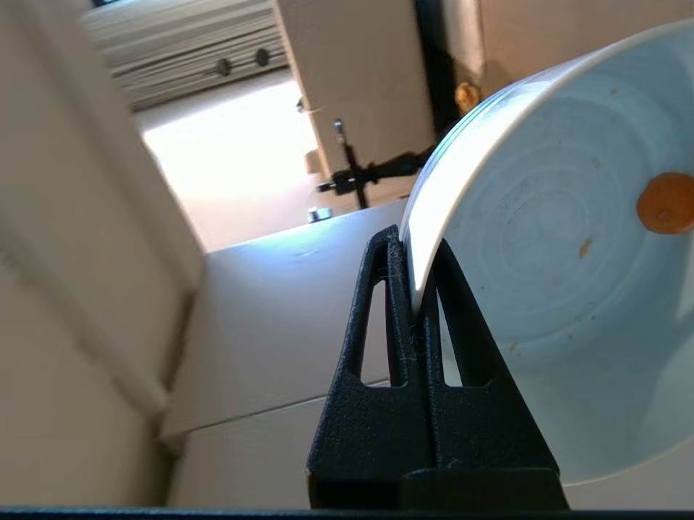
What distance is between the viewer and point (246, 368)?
55.7 cm

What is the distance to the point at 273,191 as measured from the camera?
2.276m

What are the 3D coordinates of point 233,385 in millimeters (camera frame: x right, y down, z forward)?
(-130, 144, 543)

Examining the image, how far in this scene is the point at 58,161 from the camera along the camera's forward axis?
19.77 inches

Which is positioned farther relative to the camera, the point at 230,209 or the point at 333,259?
the point at 230,209

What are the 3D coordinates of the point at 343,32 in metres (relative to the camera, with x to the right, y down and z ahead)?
(-0.012, -0.933, 1.944)

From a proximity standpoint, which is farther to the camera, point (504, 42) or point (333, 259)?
point (504, 42)

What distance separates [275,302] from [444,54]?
5.299 ft

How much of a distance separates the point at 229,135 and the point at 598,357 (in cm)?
301.0

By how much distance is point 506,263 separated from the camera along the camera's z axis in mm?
175

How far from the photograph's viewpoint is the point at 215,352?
607mm

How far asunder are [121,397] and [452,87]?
176.0cm

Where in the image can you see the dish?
[596,239]

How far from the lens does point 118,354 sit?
0.522m

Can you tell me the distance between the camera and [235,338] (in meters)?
0.612

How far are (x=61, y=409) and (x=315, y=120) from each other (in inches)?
71.71

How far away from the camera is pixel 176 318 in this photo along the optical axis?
69.0 centimetres

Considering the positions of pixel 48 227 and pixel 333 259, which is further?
pixel 333 259
